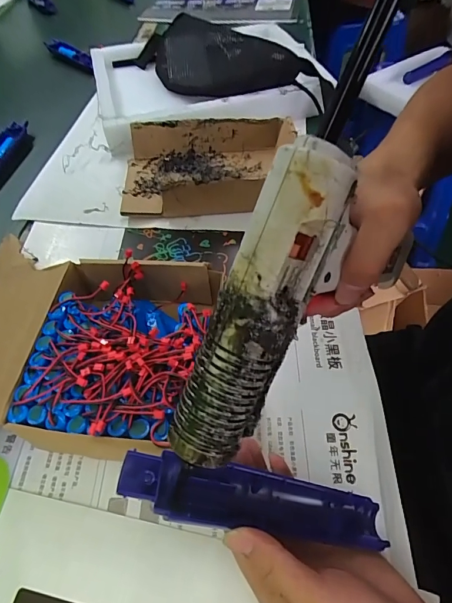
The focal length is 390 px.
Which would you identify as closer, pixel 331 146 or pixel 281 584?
pixel 331 146

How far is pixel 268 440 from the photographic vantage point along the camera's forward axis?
0.312m

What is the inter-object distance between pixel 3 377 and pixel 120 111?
0.493m

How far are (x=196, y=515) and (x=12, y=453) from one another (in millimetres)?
181

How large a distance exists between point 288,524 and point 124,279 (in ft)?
0.792

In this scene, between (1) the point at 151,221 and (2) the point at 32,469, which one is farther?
(1) the point at 151,221

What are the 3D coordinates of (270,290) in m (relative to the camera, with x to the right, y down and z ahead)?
(0.020, -0.005, 0.179)

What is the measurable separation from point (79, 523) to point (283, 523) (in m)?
0.150

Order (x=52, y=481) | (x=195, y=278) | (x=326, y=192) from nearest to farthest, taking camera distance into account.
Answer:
1. (x=326, y=192)
2. (x=52, y=481)
3. (x=195, y=278)

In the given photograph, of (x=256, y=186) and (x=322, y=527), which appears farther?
(x=256, y=186)

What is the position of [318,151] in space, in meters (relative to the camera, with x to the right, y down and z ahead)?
(0.039, -0.063, 0.166)

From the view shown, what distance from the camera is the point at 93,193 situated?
500 millimetres

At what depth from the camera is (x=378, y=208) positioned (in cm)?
20.2

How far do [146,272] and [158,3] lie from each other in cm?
85.9

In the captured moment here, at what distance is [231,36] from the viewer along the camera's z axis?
2.080 ft

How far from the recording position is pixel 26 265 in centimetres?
41.0

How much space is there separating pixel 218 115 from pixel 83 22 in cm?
76.4

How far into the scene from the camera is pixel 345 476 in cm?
29.1

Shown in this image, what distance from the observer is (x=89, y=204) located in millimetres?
489

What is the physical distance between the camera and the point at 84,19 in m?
1.009

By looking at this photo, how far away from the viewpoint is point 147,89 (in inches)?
25.46

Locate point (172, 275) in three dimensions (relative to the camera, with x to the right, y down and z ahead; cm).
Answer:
(-5.0, -2.4, 36.4)

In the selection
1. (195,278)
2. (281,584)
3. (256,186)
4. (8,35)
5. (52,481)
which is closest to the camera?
(281,584)
